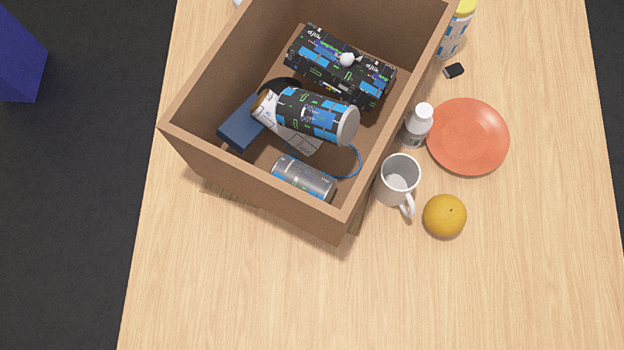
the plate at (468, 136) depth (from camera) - 84.9 cm.
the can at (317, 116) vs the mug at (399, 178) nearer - The can.
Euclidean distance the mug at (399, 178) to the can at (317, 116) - 25.1 cm.
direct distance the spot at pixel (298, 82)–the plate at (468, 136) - 34.4 cm.
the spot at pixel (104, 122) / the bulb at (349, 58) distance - 143.8 cm.
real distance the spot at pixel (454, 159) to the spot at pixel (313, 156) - 26.9 cm.
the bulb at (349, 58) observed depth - 74.9 cm.
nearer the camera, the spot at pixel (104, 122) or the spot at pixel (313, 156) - The spot at pixel (313, 156).
